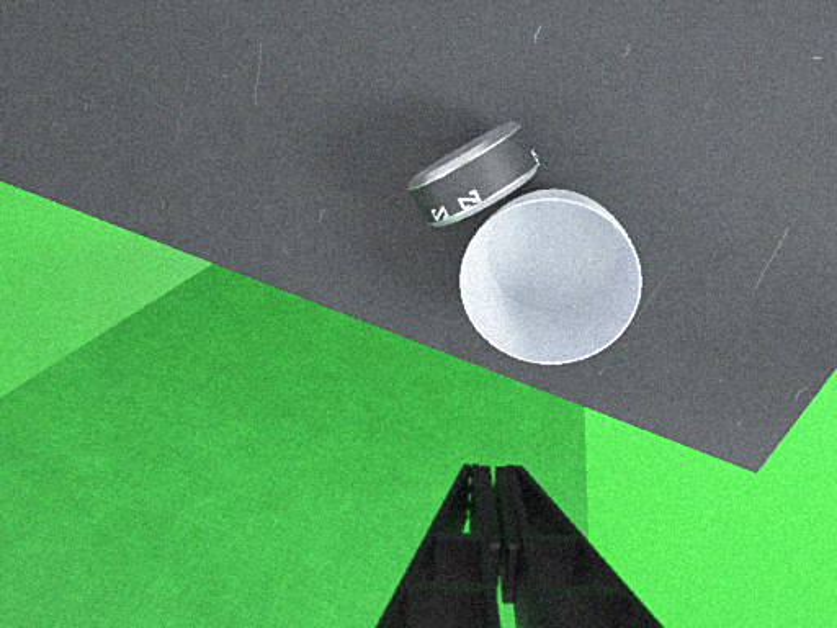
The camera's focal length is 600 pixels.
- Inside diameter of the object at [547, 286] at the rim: 114 millimetres
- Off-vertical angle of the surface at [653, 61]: 90°
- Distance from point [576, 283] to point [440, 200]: 141 millimetres
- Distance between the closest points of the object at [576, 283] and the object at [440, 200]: 8 millimetres
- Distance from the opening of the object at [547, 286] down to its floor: 66 millimetres
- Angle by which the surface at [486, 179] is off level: 21°
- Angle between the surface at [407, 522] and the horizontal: 90°
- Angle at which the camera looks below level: 62°
